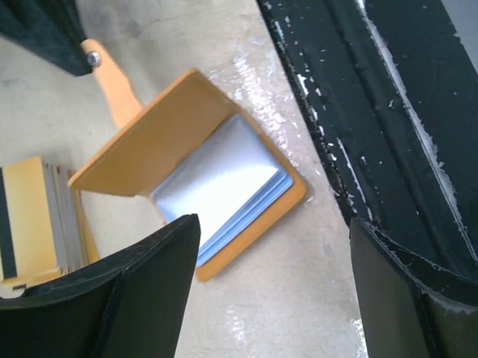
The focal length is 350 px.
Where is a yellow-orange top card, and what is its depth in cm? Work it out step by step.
Pixel: (23, 216)
Edges: (15, 162), (27, 275)
Apparent size = √((27 − 15)² + (275 − 162)²) = 114 px
Real size ≈ 8.6 cm
Distance = focal length × real size / apparent size = 350 × 8.6 / 114 = 26.4 cm
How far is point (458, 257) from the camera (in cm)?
22.5
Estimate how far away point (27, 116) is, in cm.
30.4
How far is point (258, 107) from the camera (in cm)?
26.4
